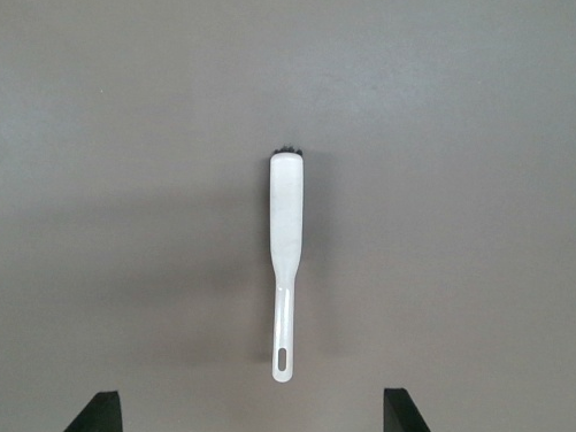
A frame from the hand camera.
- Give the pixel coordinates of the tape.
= Not in frame
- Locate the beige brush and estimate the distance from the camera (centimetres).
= (285, 246), 54.6 cm
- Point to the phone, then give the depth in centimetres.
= No phone visible
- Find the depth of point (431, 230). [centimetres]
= 58.2
